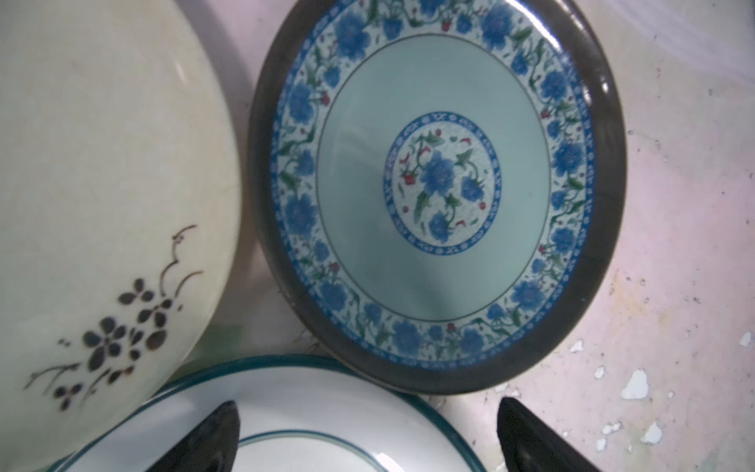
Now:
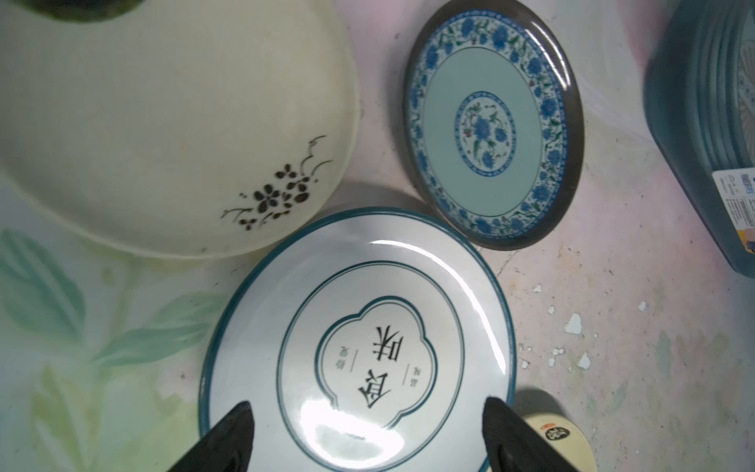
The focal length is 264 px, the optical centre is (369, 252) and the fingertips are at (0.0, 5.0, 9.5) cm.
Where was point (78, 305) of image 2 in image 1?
out of view
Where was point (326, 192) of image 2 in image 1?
[194, 324]
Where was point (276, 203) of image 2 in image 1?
[119, 350]
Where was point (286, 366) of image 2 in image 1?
out of view
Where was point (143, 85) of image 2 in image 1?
out of view
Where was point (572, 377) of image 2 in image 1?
[634, 458]
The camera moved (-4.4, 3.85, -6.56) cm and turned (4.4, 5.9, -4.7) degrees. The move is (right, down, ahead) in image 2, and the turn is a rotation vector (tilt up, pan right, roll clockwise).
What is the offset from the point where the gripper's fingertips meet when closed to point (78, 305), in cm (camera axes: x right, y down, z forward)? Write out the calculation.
In image 1: out of view, so can't triangulate
Depth by eye ~ 11.4 cm
Right of the camera ~ -12.6 cm
Down from the camera ~ 2.1 cm
Offset = (right, down, depth) - fingertips = (-12.6, 2.1, 11.4) - (0.0, 5.0, 9.5) = (-12.6, -2.9, 1.9) cm
Between the fingers? no
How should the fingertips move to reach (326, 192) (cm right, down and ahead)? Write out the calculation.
In image 1: (194, 324)
Lens distortion: small
Corrected for the turn = (194, 324) rotated by (-4.4, -5.9, 4.7) degrees = (140, 336)
Shift in x = 140 - 326 = -186 px
Pixels from centre = 140 - 369 = -229 px
Depth = (focal length * move right - pixels from centre * move ahead) / shift = (264 * (-4.4) - (-229) * (-6.56)) / (-186) = (-1161.6 - 1502.24) / (-186) = -2663.84 / (-186) = 14.3 cm
Right of the camera ~ -2.3 cm
Down from the camera ~ -3.1 cm
Offset = (right, down, depth) - fingertips = (-2.3, -3.1, 14.3) - (0.0, 5.0, 9.5) = (-2.3, -8.1, 4.8) cm
Between the fingers? no
